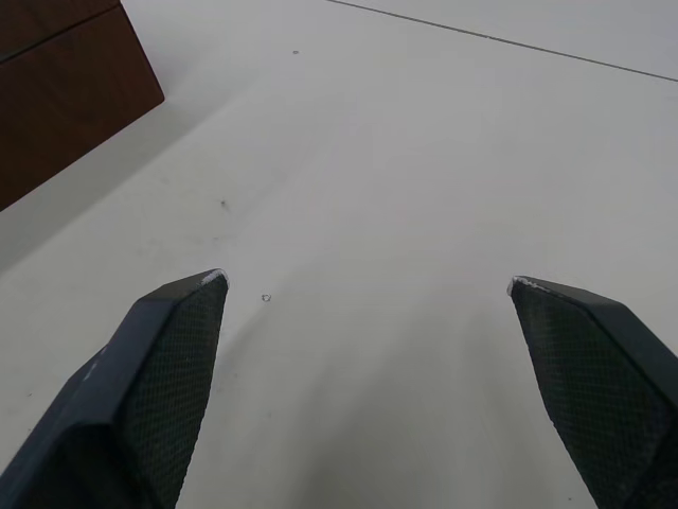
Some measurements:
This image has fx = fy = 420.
I want to know how far the surface at column 176, row 487 is from the camera. Answer: Depth: 0.069 m.
Distance of the surface at column 613, row 461 from camera < 0.15 m? Reply YES or NO. Answer: YES.
Give me the depth of the surface at column 37, row 58. Answer: Looks like 0.176 m.
Could you tell me how far apart the surface at column 357, row 378 and the surface at column 408, row 408 really are? Answer: It comes to 0.018 m.
If I'm looking through this camera, how far away is the surface at column 172, row 284? Answer: Its depth is about 0.086 m.
the surface at column 177, row 207 further from lens than the surface at column 408, row 408
Reply YES or NO. Answer: YES.
what is distance of the surface at column 357, row 378 to the camera Answer: The depth is 0.126 m.
